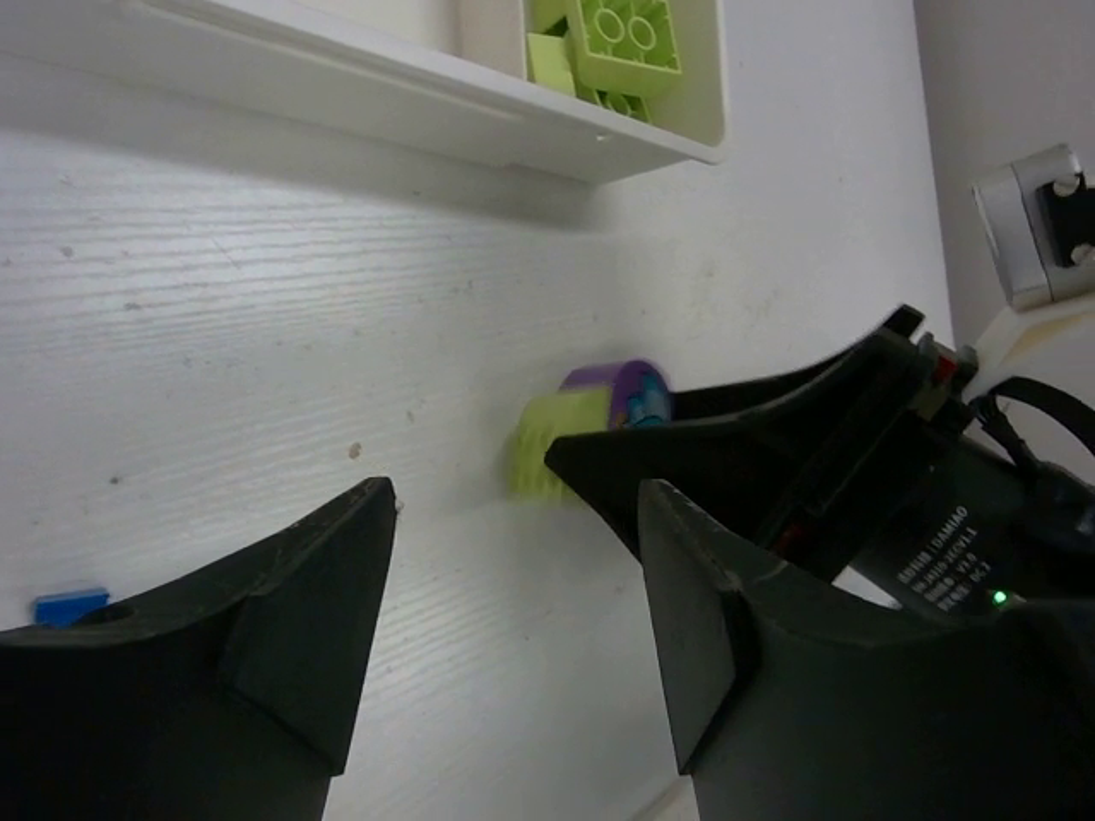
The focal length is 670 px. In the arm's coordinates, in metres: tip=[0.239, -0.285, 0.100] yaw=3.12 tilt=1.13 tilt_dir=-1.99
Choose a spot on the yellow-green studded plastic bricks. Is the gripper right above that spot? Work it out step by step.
Yellow-green studded plastic bricks: at (625, 35)
Spot straight below the gripper: (347, 490)
Offset right in the picture ≈ 0.083 m
Offset up in the picture ≈ 0.172 m
Picture right, in the arm's axes = (cos(yaw), sin(yaw)) = (cos(3.12), sin(3.12)) = (-1.000, 0.022)
Picture up, in the arm's axes = (-sin(yaw), cos(yaw)) = (-0.022, -1.000)
Move = offset right * picture right + offset up * picture up = 0.083 * (-1.000, 0.022) + 0.172 * (-0.022, -1.000) = (-0.087, -0.170) m
Target = tip + move = (0.239, -0.285) + (-0.087, -0.170) = (0.152, -0.455) m
Distance to move = sqrt((-0.087)^2 + (-0.170)^2) = 0.191 m
Lined up (within 0.02 m)? 0.191 >= 0.02, so no
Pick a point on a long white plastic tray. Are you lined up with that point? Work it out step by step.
Long white plastic tray: at (428, 94)
Spot straight below the gripper: (347, 490)
Offset right in the picture ≈ -0.001 m
Offset up in the picture ≈ 0.116 m
Picture right, in the arm's axes = (cos(yaw), sin(yaw)) = (cos(3.12), sin(3.12)) = (-1.000, 0.022)
Picture up, in the arm's axes = (-sin(yaw), cos(yaw)) = (-0.022, -1.000)
Move = offset right * picture right + offset up * picture up = -0.001 * (-1.000, 0.022) + 0.116 * (-0.022, -1.000) = (-0.002, -0.116) m
Target = tip + move = (0.239, -0.285) + (-0.002, -0.116) = (0.237, -0.401) m
Distance to move = sqrt((-0.002)^2 + (-0.116)^2) = 0.116 m
Lined up (within 0.02 m)? 0.116 >= 0.02, so no
